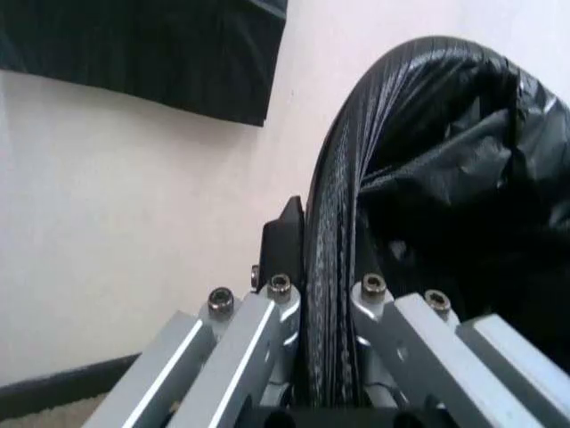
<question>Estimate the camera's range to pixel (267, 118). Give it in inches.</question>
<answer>The camera is 18.3 in from pixel (267, 118).</answer>
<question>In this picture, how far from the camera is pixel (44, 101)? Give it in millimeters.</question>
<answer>It's about 320 mm away.</answer>
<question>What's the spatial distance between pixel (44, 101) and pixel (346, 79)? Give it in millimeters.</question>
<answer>About 440 mm, straight-line.</answer>
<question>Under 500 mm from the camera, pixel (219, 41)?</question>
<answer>Yep.</answer>
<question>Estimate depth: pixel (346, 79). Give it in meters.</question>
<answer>I'd say 0.514 m.</answer>
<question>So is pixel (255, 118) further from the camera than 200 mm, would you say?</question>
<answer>Yep.</answer>
